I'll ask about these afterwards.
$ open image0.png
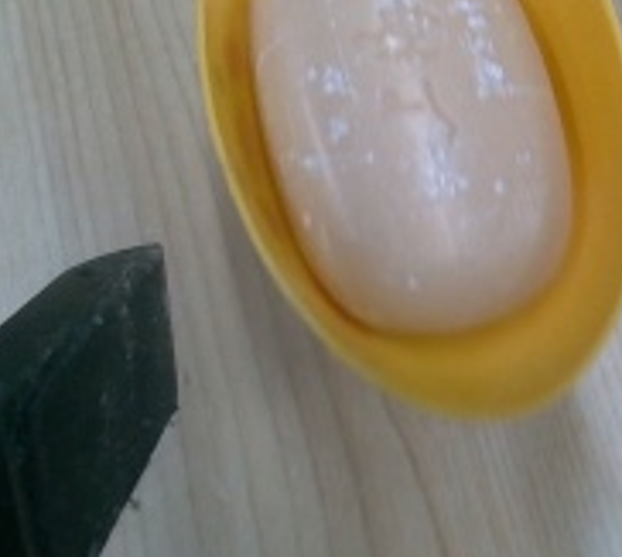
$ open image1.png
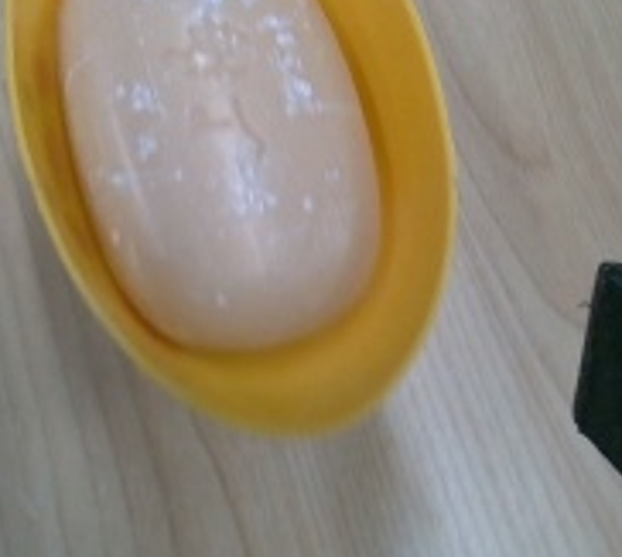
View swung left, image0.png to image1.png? no
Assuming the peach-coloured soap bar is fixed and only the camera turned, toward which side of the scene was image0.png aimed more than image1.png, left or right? left
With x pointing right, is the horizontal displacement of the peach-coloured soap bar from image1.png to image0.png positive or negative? positive
